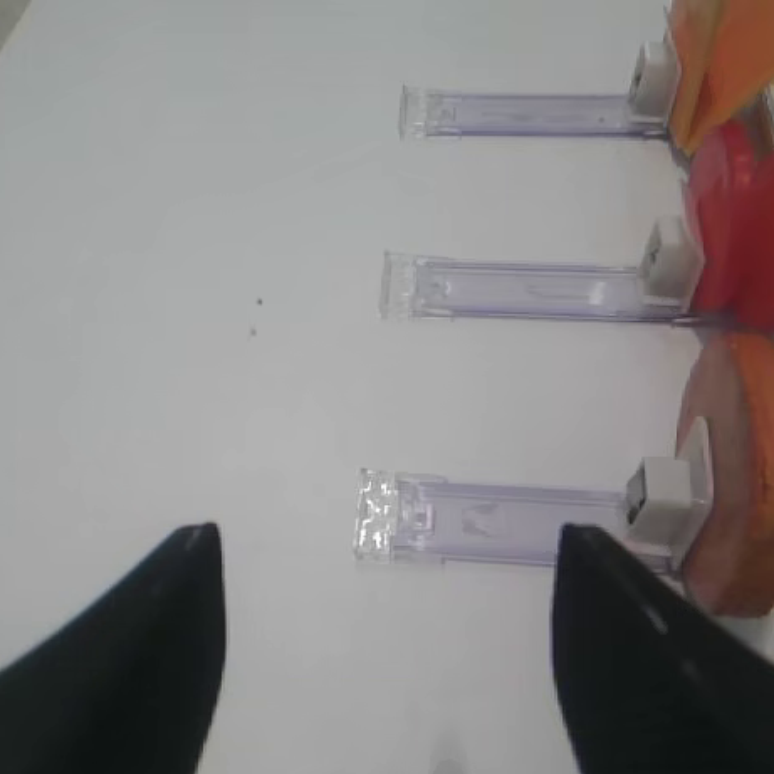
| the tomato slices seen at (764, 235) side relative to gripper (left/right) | right |
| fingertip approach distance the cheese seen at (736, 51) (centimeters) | 35.3 |
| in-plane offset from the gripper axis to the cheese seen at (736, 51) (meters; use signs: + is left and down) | -0.185, -0.065 |
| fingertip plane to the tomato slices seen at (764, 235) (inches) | 8.8 |
